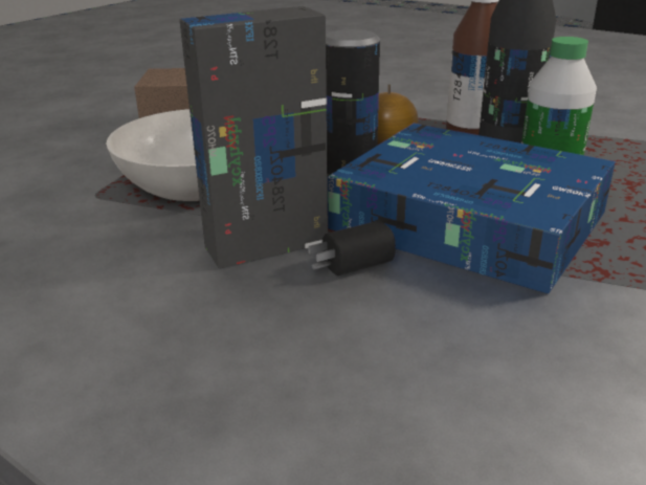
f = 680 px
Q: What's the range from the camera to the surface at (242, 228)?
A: The surface at (242, 228) sits about 51.7 cm away.
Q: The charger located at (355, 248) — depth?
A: About 50.2 cm from the camera.
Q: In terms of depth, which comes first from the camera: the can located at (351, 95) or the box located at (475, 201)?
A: The closer one is the box.
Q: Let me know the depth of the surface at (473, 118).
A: I'd estimate 74.3 cm.
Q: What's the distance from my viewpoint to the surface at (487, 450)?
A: Somewhere near 36.0 cm.
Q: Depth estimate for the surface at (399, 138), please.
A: 62.9 cm or so.
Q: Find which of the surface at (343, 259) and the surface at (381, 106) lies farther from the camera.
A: Looks like the surface at (381, 106).
